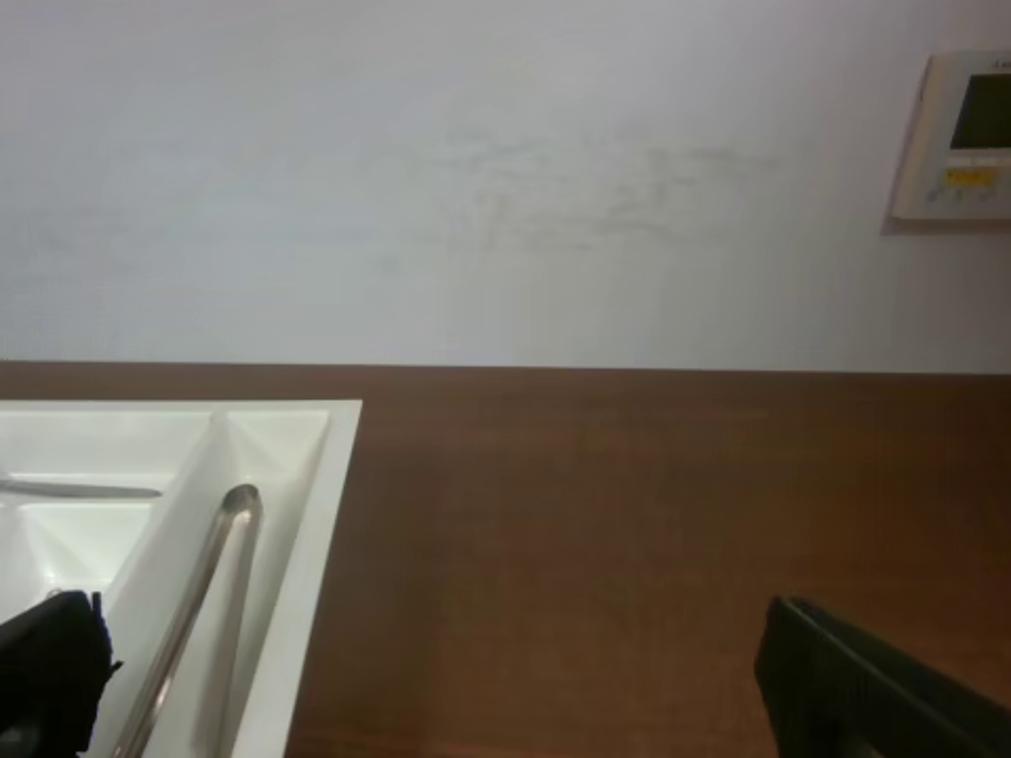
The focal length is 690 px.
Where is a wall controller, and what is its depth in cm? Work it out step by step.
Position in the image: (1005, 154)
Endpoints: (998, 51), (998, 220)
Size in pixels = 220 - 51 = 169 px
True size ≈ 12.7 cm
Depth = focal length · true size / size in pixels = 690 · 12.7 / 169 = 51.9 cm
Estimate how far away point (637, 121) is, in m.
0.54
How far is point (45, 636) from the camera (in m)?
0.08
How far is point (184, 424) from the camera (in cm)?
46.4
